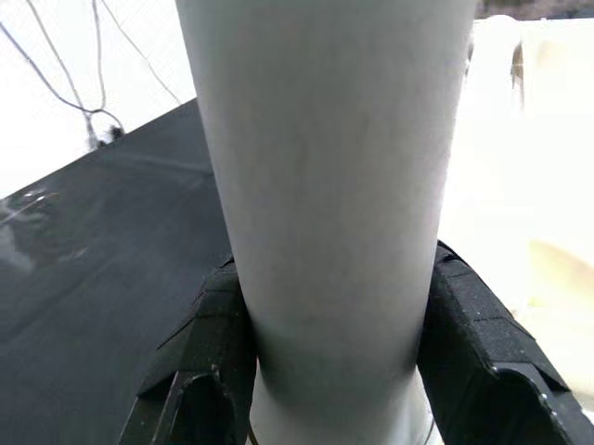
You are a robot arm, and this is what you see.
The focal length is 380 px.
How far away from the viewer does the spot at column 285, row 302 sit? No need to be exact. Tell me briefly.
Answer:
61 mm, roughly.
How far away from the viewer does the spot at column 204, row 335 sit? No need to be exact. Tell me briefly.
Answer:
65 mm, roughly.
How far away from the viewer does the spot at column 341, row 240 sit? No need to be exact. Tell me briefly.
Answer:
54 mm, roughly.
